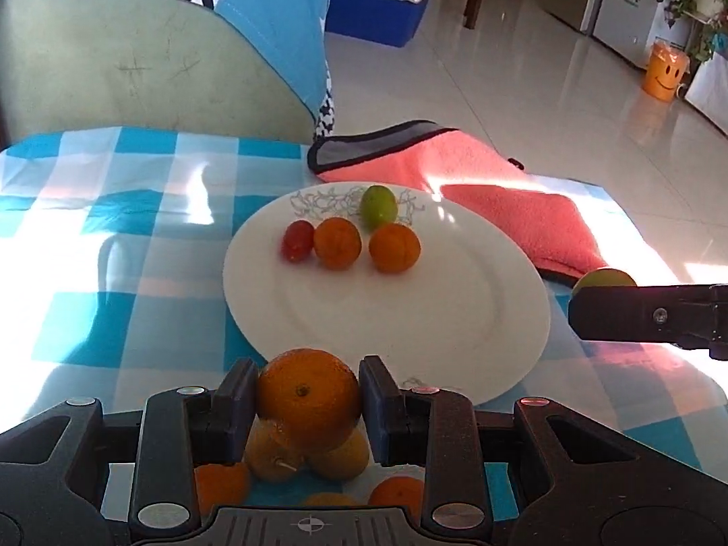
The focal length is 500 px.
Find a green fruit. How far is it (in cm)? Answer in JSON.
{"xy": [379, 206], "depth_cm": 34.6}
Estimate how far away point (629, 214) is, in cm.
109.1
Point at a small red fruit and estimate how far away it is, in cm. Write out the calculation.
Location: (296, 239)
Edge pixels: (296, 263), (298, 221)
Size in pixels = √((298 − 296)² + (263 − 221)²) = 42 px
Actual size ≈ 2.8 cm
Depth = focal length × actual size ÷ size in pixels = 500 × 2.8 ÷ 42 = 33.3 cm
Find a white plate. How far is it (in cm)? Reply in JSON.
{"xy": [446, 321], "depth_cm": 29.5}
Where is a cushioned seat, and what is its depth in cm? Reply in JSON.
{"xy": [150, 66], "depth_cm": 41.2}
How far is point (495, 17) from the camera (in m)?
2.452
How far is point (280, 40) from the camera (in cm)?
40.4
